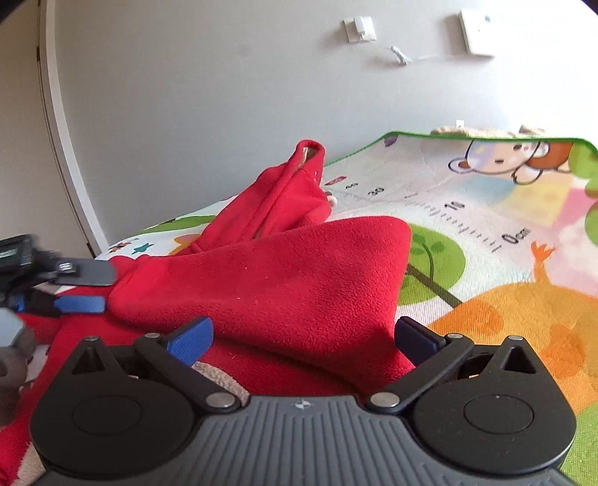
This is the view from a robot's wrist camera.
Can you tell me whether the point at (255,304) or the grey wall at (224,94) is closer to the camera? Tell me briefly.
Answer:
The point at (255,304).
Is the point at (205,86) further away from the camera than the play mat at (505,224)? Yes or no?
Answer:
yes
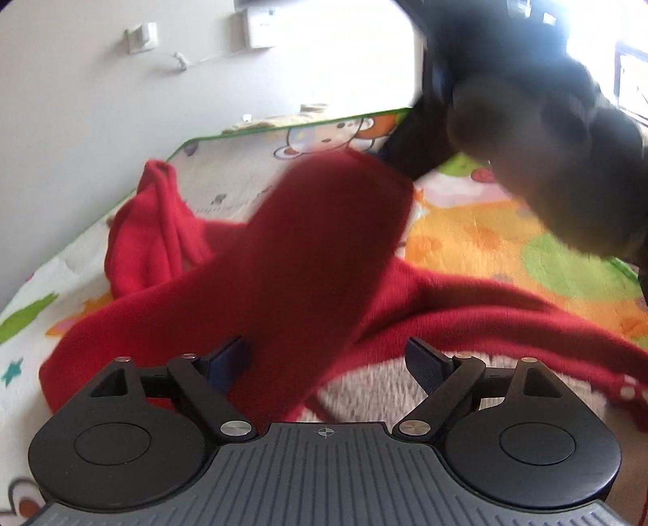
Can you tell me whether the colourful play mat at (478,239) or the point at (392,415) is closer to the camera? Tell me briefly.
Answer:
The point at (392,415).
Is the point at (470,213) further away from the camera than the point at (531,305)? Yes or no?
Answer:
yes
